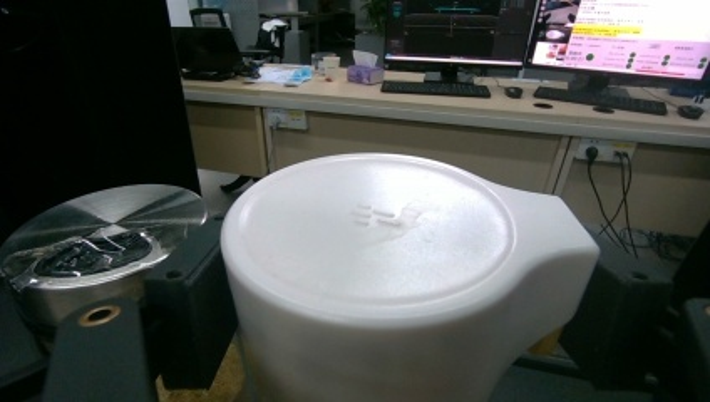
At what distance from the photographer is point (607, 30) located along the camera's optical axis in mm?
1386

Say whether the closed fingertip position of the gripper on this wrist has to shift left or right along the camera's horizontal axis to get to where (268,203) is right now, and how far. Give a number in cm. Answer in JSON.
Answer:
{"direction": "left", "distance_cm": 2.7}

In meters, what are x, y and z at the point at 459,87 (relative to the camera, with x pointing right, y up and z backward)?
(0.446, 0.486, -1.533)

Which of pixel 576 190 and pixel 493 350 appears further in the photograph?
pixel 576 190

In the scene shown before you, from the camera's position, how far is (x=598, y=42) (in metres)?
1.416

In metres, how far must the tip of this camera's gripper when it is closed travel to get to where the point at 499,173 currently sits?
1.408

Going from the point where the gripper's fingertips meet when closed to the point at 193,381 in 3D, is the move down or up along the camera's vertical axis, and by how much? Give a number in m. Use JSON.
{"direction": "down", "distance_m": 0.027}

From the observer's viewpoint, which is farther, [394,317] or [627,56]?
[627,56]

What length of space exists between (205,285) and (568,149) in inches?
57.99

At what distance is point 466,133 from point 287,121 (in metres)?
0.718

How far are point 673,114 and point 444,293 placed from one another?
1682 millimetres

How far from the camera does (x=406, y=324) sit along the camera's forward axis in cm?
5.3

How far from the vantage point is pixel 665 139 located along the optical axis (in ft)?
3.916

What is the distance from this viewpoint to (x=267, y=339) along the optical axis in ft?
0.204

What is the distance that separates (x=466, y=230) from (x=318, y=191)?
33 mm

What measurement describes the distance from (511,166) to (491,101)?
26.3 centimetres

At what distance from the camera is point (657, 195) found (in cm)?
130.8

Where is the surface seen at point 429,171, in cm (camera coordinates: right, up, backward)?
(1.8, 0.8, -8.9)

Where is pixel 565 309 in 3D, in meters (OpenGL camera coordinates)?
(0.043, -0.022, -0.074)

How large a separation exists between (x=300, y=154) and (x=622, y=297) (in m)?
1.563

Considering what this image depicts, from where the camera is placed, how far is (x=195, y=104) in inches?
62.11

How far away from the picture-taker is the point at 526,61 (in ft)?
5.167

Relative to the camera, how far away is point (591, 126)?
1.233m

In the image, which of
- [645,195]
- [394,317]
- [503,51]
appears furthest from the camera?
[503,51]

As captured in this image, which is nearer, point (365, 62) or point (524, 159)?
point (524, 159)

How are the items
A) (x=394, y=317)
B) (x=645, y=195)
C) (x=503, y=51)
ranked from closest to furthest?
(x=394, y=317), (x=645, y=195), (x=503, y=51)

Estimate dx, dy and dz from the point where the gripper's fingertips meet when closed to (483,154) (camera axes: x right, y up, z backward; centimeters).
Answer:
(48.2, 19.1, -126.9)
